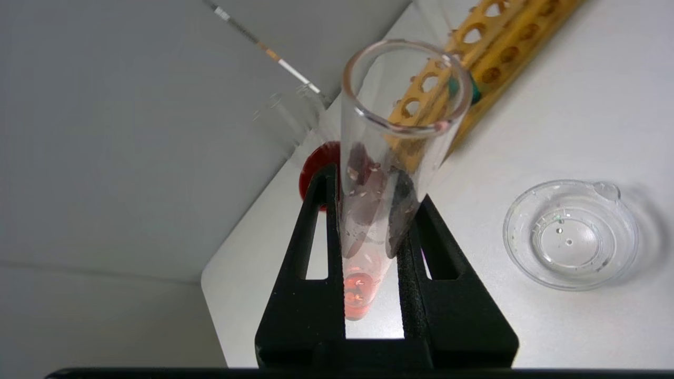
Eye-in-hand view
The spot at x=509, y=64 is 0.7 in above the table.
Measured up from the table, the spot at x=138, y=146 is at 8.2 in.
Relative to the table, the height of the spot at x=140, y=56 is 10.2 in.
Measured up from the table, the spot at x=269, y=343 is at 12.3 in.
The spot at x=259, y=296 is 0.0 in above the table.
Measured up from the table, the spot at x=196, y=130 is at 6.2 in.
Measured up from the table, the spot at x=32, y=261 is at 9.4 in.
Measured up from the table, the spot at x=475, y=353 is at 11.4 in.
